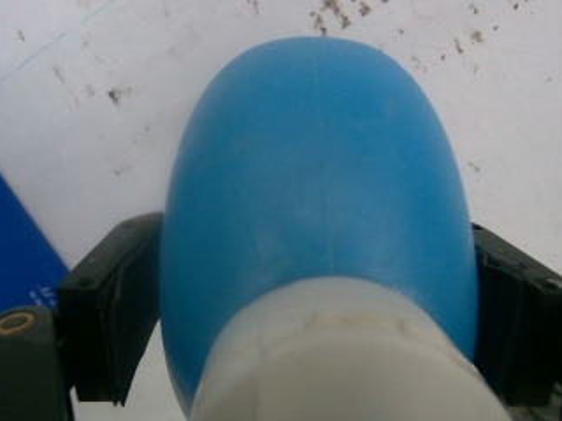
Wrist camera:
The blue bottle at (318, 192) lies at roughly seven centimetres from the camera.
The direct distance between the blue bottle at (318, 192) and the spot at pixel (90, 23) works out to nineteen centimetres.
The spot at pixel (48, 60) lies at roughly twenty centimetres from the camera.
